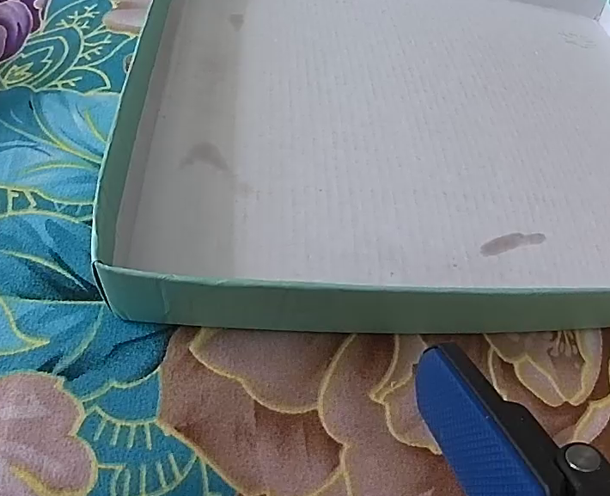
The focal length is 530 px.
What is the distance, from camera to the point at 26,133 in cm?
19.1

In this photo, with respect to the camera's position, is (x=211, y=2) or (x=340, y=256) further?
(x=211, y=2)

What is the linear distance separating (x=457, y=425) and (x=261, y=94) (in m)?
0.16

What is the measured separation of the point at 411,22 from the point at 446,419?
0.740ft

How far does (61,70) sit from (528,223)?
21.6cm

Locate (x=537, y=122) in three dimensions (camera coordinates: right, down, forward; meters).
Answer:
(0.114, -0.056, 0.231)

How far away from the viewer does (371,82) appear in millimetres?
230

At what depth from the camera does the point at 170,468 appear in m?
0.13

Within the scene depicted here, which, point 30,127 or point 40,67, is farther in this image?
point 40,67

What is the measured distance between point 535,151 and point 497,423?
16.7 centimetres

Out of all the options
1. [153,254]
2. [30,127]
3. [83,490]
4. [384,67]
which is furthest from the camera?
[384,67]

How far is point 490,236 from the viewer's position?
0.19m

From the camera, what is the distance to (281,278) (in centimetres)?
17.1

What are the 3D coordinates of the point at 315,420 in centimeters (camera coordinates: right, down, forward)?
(0.5, 5.0, 14.8)

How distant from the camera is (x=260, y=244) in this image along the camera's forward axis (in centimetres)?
17.7

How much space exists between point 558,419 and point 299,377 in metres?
0.09

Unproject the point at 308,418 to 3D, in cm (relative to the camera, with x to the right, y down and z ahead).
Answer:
(0.2, 4.9, 14.8)

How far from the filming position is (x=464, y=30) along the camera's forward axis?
0.27 meters

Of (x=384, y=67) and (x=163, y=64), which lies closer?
(x=163, y=64)

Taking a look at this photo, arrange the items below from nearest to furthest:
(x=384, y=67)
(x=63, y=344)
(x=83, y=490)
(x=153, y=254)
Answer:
1. (x=83, y=490)
2. (x=63, y=344)
3. (x=153, y=254)
4. (x=384, y=67)

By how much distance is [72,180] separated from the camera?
18.1 cm

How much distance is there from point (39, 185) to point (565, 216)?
209mm

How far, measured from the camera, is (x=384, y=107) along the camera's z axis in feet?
0.73
